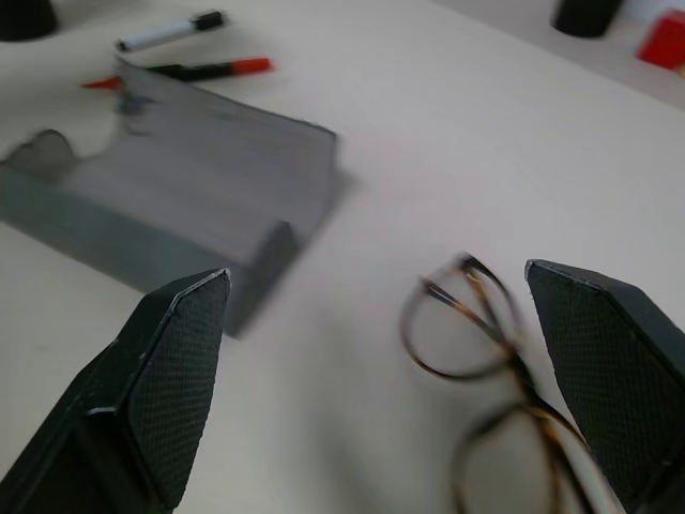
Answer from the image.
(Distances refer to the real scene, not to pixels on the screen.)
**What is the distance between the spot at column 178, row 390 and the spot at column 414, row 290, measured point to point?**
Approximately 13.7 centimeters

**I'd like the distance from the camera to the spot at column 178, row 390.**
Approximately 7.1 centimeters

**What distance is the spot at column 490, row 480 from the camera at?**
Approximately 14.3 centimeters

